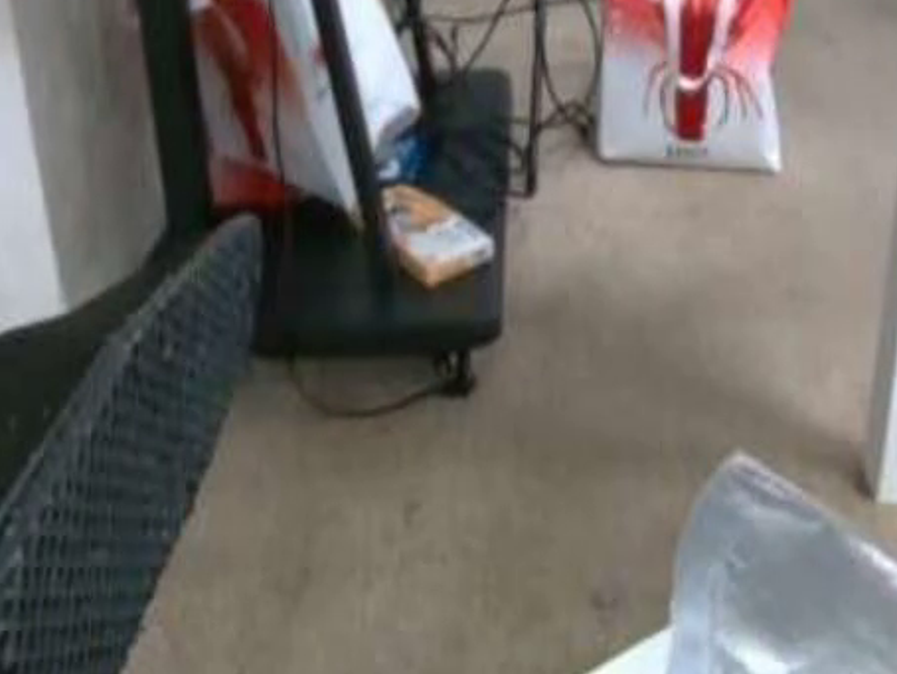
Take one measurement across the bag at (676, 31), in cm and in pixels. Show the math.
Physical size ≈ 27.2 cm
Edge pixels: (605, 27), (779, 38)
Size in the image = √((779 - 605)² + (38 - 27)²) = 174 px
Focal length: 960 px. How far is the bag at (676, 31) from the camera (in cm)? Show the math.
Distance = focal length × physical size / size in the image = 960 × 27.2 / 174 = 150.1 cm
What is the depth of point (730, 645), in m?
0.49
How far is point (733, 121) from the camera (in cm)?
154.5
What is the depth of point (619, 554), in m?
0.90
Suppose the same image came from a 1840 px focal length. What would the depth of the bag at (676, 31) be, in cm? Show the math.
Distance = focal length × physical size / size in the image = 1840 × 27.2 / 174 = 287.6 cm
